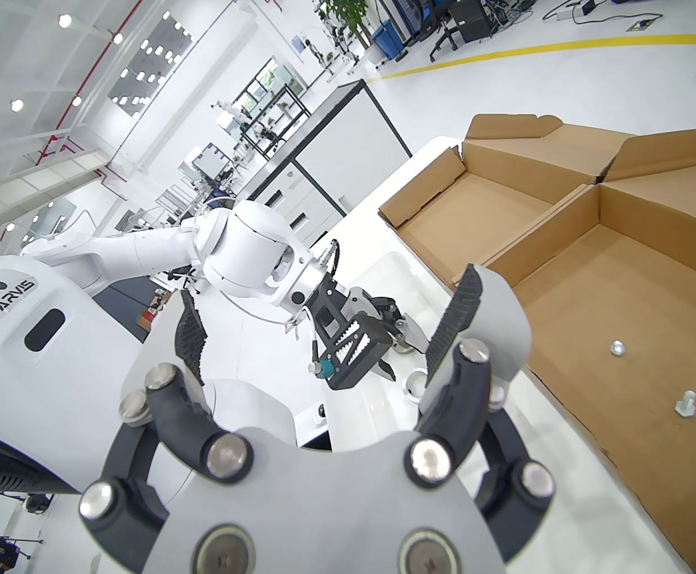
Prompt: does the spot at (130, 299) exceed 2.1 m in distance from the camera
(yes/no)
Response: yes

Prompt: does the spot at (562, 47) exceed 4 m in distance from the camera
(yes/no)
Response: no

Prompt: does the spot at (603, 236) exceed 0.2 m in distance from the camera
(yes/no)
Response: yes

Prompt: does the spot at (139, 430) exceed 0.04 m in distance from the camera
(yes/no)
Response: yes

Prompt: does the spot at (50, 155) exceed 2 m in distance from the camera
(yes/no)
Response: yes

